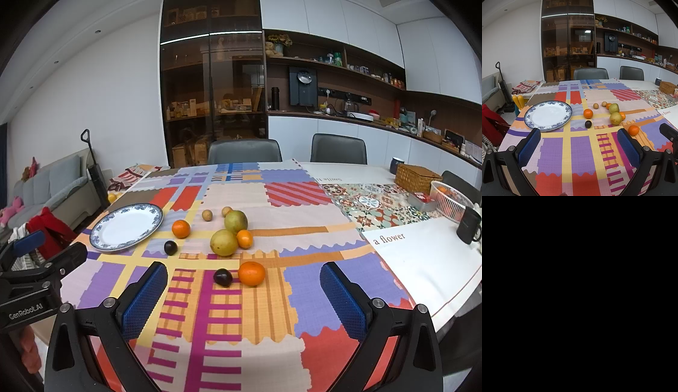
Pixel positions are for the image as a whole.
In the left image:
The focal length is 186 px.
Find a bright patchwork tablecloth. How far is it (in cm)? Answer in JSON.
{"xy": [241, 317], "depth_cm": 22.3}
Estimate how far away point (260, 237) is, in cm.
37.7
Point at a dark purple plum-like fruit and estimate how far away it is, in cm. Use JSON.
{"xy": [223, 277], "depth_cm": 26.2}
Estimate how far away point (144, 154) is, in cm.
171.6
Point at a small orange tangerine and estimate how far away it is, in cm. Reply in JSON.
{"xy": [244, 238], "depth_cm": 33.7}
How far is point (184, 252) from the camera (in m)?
0.341
